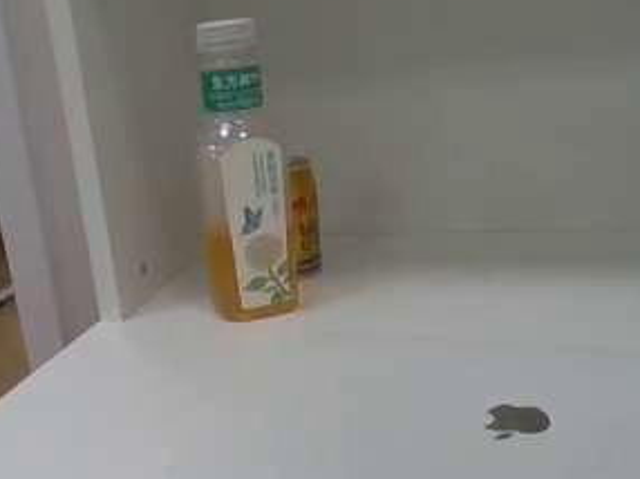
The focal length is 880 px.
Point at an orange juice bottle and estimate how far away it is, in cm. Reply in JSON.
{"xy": [240, 162], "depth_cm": 59.3}
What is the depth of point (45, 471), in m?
0.461
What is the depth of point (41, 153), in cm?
91.2
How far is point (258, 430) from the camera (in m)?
0.453
